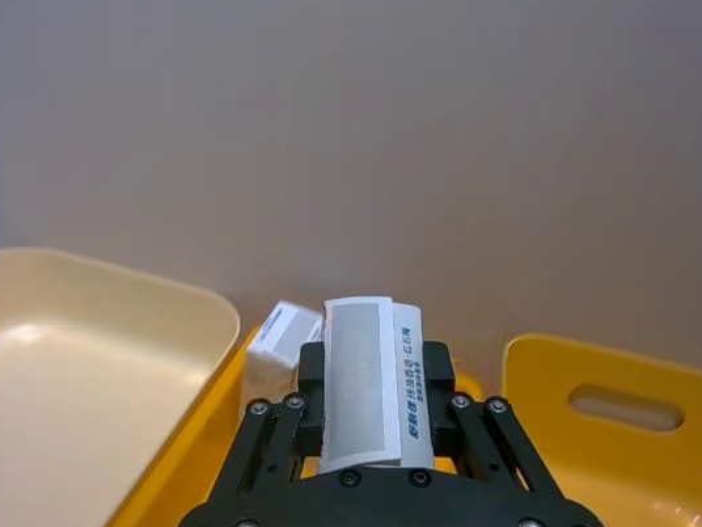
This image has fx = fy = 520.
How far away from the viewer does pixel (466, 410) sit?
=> 14.8 centimetres
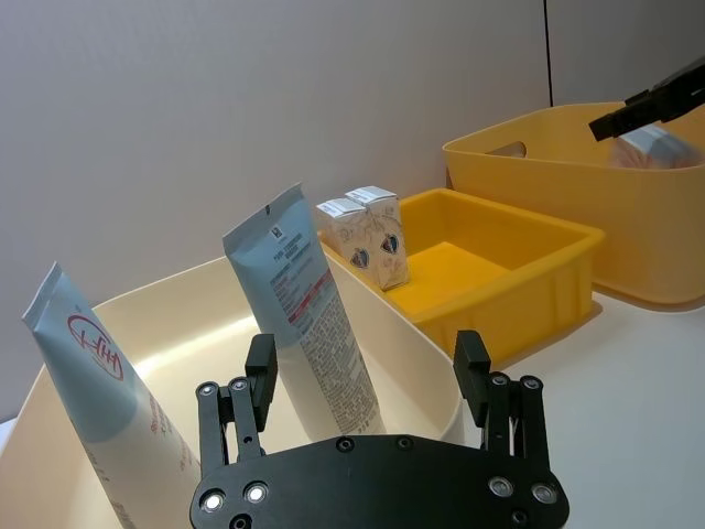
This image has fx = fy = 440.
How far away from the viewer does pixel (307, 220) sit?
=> 24.5 centimetres
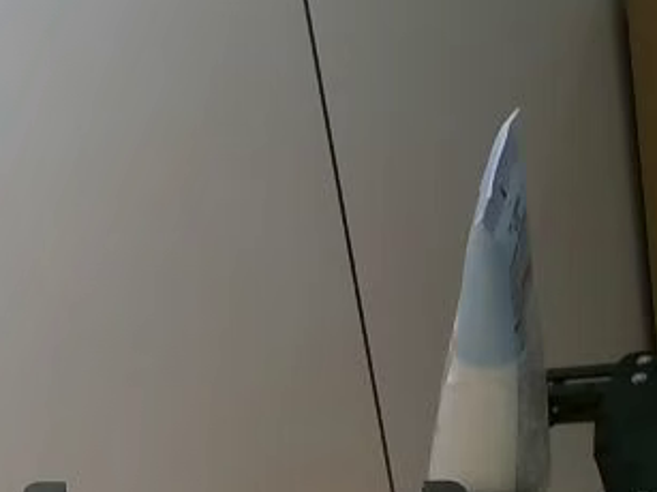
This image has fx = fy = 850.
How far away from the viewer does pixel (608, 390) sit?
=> 33.8 centimetres
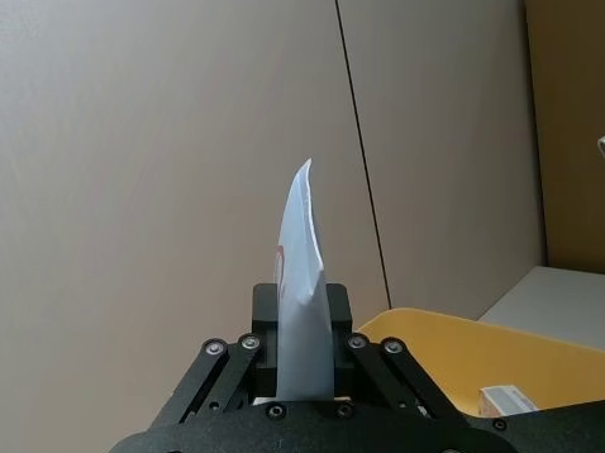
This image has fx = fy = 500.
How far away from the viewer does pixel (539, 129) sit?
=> 87.4 centimetres
